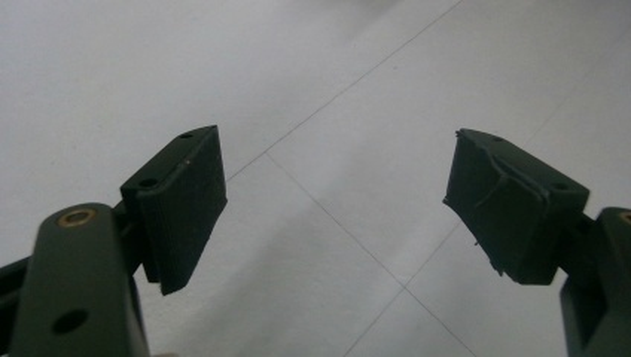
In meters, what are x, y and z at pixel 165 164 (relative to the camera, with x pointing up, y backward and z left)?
(0.003, -0.082, 0.038)

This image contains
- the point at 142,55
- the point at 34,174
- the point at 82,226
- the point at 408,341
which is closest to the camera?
the point at 82,226

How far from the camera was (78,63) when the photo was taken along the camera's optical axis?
0.191 meters

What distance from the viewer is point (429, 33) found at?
205 mm

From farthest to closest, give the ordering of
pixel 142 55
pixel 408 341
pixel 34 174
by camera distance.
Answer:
1. pixel 142 55
2. pixel 34 174
3. pixel 408 341

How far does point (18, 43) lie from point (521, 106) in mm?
301

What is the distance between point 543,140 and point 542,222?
0.409 ft

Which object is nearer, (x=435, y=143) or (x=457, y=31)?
(x=435, y=143)

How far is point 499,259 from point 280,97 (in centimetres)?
13.6

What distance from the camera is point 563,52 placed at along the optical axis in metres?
0.198

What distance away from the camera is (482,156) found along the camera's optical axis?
0.087 m

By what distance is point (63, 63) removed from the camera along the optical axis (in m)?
0.190

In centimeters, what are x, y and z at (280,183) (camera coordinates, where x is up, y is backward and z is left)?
(-0.3, -15.7, 1.6)

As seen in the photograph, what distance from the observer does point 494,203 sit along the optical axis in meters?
0.084

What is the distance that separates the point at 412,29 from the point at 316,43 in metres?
0.064

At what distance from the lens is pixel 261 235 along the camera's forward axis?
145mm

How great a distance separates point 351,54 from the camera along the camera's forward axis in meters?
0.197

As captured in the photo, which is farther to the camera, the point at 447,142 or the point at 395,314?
the point at 447,142

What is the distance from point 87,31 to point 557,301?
295 millimetres

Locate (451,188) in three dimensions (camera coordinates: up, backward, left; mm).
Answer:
(-3, -105, -45)

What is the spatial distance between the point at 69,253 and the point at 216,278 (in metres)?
0.079

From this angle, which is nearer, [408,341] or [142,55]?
[408,341]

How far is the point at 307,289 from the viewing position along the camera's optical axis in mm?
134
